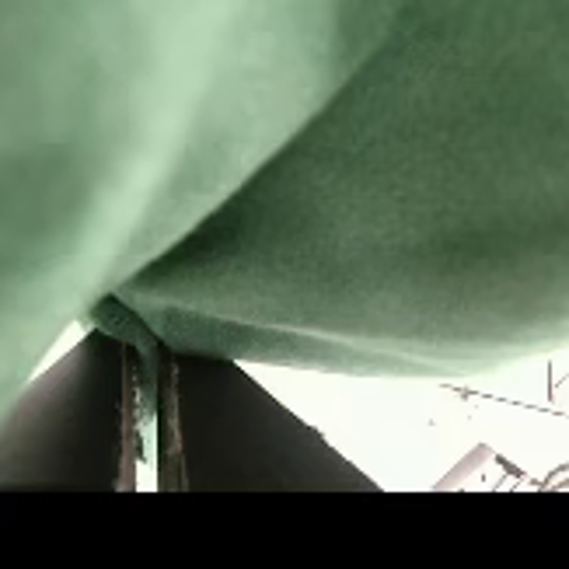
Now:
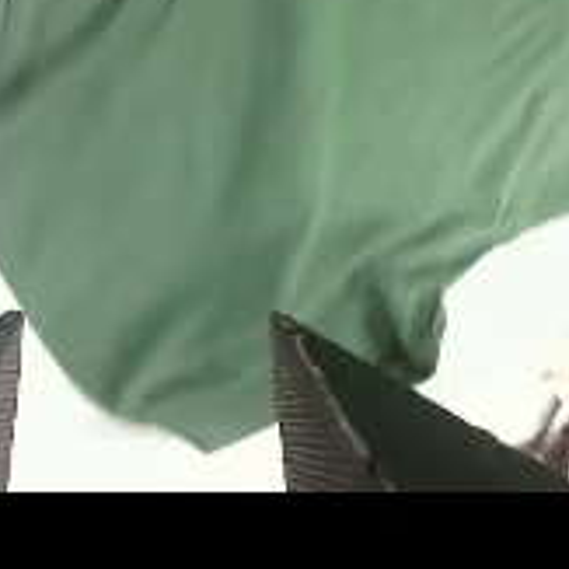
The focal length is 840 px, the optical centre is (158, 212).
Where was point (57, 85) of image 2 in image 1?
out of view
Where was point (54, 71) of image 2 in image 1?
out of view
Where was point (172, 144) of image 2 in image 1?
out of view
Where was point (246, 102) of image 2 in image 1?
out of view
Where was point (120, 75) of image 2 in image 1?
out of view
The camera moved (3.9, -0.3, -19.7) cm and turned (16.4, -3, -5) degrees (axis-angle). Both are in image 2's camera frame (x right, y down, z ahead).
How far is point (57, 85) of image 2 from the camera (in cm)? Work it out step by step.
In image 1: out of view, so can't triangulate
Depth: about 29.6 cm
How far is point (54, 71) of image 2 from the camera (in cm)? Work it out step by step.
In image 1: out of view, so can't triangulate
Depth: about 29.3 cm
